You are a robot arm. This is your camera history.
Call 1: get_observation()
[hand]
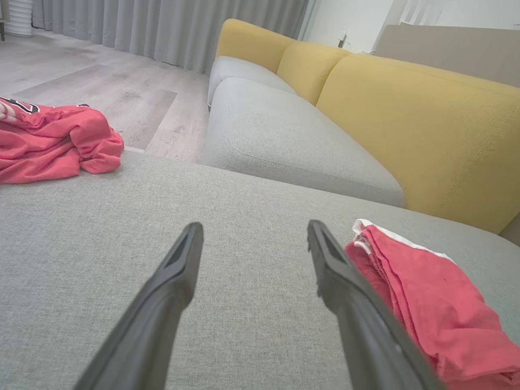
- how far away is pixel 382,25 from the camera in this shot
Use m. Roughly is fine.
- around 1.72 m
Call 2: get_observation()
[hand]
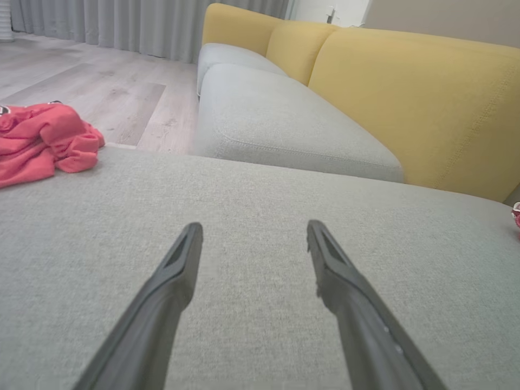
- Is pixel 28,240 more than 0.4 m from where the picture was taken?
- no
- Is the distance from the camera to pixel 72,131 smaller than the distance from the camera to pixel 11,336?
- no
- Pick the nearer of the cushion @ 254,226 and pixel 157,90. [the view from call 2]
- the cushion @ 254,226
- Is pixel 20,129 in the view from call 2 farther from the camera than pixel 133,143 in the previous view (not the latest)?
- no
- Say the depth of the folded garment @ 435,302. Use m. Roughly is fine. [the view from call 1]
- around 0.22 m
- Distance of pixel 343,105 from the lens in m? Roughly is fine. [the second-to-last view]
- around 1.35 m
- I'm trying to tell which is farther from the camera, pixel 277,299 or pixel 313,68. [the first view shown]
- pixel 313,68
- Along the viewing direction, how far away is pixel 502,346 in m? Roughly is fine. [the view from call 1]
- around 0.22 m
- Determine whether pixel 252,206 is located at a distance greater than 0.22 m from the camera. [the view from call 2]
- yes
